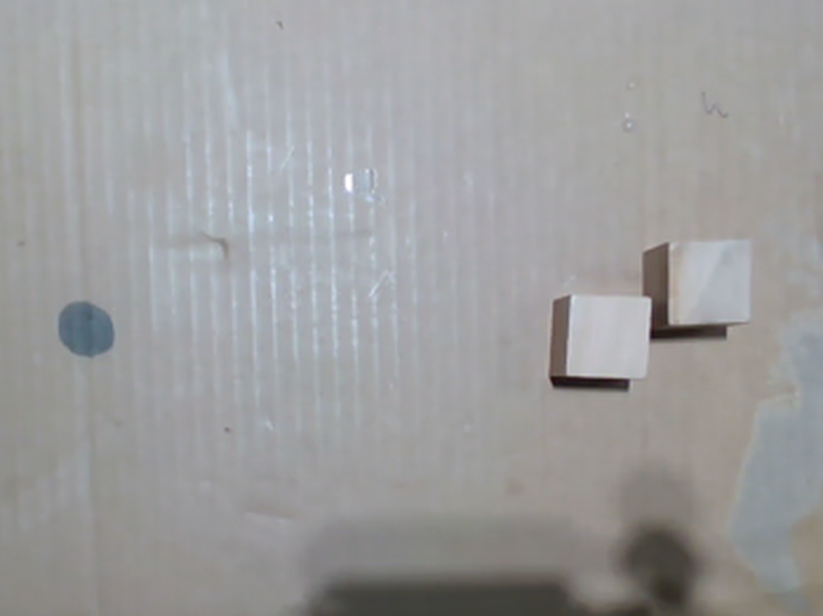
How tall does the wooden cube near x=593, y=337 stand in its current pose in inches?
1.2 inches

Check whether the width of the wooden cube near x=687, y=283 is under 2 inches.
yes

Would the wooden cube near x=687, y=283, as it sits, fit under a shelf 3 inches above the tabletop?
yes

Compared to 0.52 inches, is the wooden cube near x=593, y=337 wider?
yes

